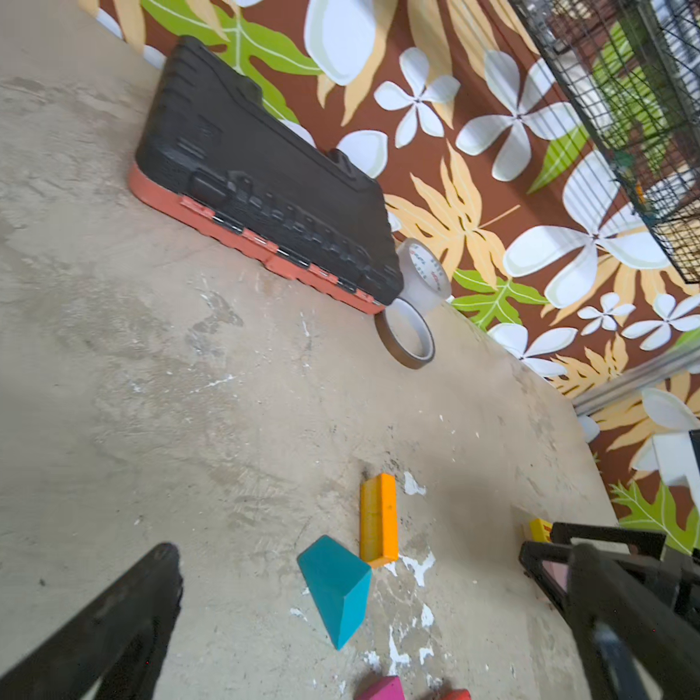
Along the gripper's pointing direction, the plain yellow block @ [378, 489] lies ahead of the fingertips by 16.5cm.
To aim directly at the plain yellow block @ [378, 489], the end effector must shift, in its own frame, down.
